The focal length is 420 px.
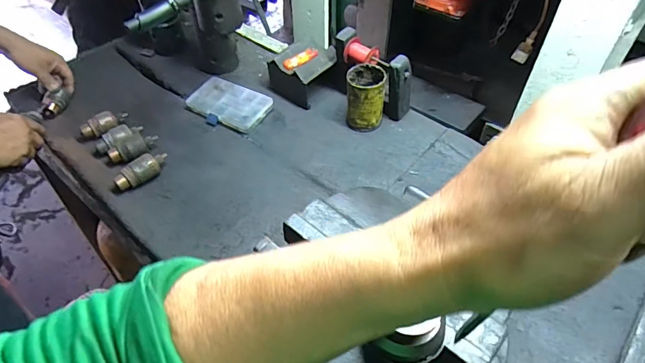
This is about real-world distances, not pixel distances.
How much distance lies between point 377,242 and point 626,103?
103 mm

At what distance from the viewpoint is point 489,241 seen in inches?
5.69

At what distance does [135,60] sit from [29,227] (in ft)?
3.595

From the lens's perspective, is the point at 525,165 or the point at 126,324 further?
the point at 126,324

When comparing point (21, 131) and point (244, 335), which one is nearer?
point (244, 335)

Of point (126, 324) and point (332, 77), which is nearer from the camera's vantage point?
point (126, 324)

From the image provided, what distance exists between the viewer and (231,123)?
34.42 inches

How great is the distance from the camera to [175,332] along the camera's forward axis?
19.3cm

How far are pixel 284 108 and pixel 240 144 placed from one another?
4.94 inches

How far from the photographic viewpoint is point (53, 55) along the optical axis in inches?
36.93

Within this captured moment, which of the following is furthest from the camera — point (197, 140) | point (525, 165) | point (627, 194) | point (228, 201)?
point (197, 140)

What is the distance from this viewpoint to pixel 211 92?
36.70 inches

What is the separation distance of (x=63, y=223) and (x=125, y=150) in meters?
1.226

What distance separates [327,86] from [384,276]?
2.665 feet

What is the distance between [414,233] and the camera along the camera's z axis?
6.64 inches

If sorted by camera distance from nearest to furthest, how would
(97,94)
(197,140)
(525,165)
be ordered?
(525,165)
(197,140)
(97,94)

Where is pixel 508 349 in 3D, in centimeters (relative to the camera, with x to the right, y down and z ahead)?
(24.2, 21.9, 54.4)

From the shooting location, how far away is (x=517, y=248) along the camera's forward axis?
138 mm

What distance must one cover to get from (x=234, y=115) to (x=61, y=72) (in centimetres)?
42.7

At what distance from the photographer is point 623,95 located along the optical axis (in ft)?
0.481

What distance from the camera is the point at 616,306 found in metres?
0.604

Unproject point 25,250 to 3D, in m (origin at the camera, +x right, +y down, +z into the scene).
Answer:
(-1.185, 0.274, 1.672)

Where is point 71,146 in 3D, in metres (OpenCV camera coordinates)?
(-0.519, -0.072, 0.865)
